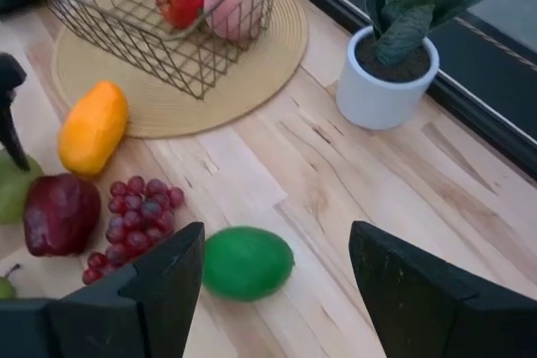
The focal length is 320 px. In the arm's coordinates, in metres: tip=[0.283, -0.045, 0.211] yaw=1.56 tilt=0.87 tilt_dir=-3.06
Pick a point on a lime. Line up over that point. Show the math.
Lime: at (247, 263)
Going straight down, the gripper lands at: (281, 315)
Error right in the image ~ -0.026 m
Error up in the image ~ 0.034 m
Image right, in the arm's axes = (cos(yaw), sin(yaw)) = (cos(1.56), sin(1.56)) = (0.011, 1.000)
Image up, in the arm's axes = (-sin(yaw), cos(yaw)) = (-1.000, 0.011)
Move = error right * image right + error up * image up = -0.026 * (0.011, 1.000) + 0.034 * (-1.000, 0.011) = (-0.034, -0.026) m
New position = tip + move = (0.283, -0.045) + (-0.034, -0.026) = (0.249, -0.071) m
Distance to move = sqrt((-0.034)**2 + (-0.026)**2) = 0.043 m
Lined up already (within 0.02 m)? 0.043 >= 0.02, so no
